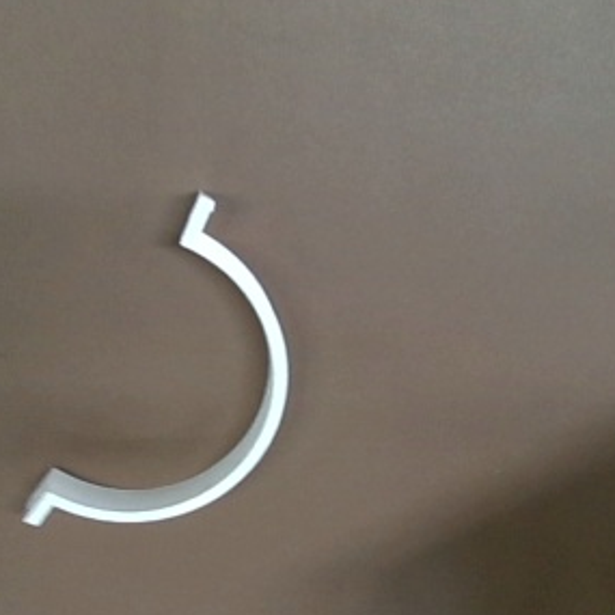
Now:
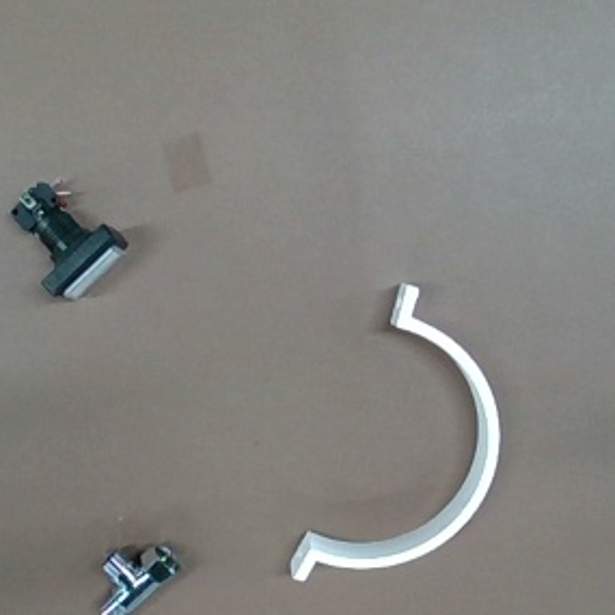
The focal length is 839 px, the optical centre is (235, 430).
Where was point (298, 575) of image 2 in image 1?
[32, 518]
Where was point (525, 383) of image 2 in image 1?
[328, 335]
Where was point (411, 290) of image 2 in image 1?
[205, 202]
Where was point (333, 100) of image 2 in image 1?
out of view
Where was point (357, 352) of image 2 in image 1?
[135, 266]
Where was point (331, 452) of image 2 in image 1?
[90, 380]
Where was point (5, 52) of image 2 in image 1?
out of view
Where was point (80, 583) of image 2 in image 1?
out of view
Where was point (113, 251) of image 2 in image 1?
out of view
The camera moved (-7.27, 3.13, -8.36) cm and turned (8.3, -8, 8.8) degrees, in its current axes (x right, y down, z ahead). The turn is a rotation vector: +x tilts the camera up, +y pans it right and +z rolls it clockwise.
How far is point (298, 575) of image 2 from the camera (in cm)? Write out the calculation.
Same point in image 1: (32, 518)
Lens distortion: small
With the camera's turn undone = (32, 518) rotated by (-8.3, 8, -8.8) degrees = (174, 662)
Parallax in x = 174 − 298 = -124 px
Pixels from centre = 174 − 235 = -61 px
Depth = (focal length × move right − pixels from centre × move ahead) / parallax = (839 × (-7.27) − (-61) × (-8.36)) / (-124) = (-6099.53 − 509.96) / (-124) = -6609.49 / (-124) = 53.3 cm
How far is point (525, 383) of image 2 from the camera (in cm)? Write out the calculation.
Same point in image 1: (328, 335)
Lens distortion: small
With the camera's turn undone = (328, 335) rotated by (-8.3, 8, -8.8) degrees = (441, 433)
Parallax in x = 441 − 525 = -84 px
Pixels from centre = 441 − 235 = 206 px
Depth = (focal length × move right − pixels from centre × move ahead) / parallax = (839 × (-7.27) − 206 × (-8.36)) / (-84) = (-6099.53 − (-1722.16)) / (-84) = -4377.37 / (-84) = 52.1 cm
